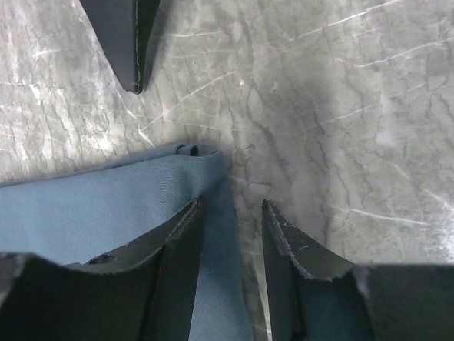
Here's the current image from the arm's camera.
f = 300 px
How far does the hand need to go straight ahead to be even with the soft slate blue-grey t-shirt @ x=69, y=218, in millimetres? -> Approx. 21 millimetres.
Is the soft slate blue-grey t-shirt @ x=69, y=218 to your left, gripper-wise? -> Yes.
